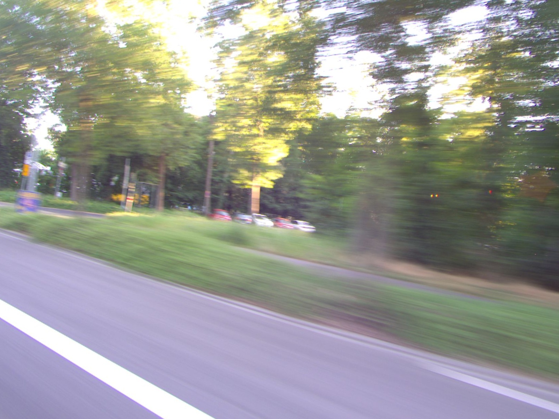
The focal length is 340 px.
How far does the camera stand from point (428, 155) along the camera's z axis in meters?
12.1

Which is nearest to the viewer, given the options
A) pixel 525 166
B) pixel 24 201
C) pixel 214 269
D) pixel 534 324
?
pixel 534 324

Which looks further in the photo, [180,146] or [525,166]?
[180,146]

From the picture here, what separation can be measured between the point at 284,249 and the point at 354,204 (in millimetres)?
3681

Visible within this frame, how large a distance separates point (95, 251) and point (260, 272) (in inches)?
173

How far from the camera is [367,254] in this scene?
5792mm

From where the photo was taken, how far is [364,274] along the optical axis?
577 cm

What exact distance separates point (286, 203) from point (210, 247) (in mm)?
38860

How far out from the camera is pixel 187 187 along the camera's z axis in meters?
49.4

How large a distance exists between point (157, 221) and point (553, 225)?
52.9 ft

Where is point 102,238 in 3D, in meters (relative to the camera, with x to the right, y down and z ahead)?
(-4.60, 0.74, 9.00)

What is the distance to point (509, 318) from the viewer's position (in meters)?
4.82

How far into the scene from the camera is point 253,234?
1595 cm

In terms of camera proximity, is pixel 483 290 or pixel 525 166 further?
pixel 525 166

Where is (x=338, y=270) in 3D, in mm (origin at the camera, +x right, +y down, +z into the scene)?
(1932, 1918, 11228)

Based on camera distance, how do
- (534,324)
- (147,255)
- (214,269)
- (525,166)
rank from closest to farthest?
(534,324), (214,269), (147,255), (525,166)

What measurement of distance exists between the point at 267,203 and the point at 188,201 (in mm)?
10656

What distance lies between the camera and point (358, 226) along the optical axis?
15.4m

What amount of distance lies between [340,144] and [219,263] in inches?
135

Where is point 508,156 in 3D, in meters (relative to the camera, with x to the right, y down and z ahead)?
(3.50, -0.78, 5.24)

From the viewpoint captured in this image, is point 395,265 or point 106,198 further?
point 106,198

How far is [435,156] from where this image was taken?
12.0m

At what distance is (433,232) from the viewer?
39.8ft
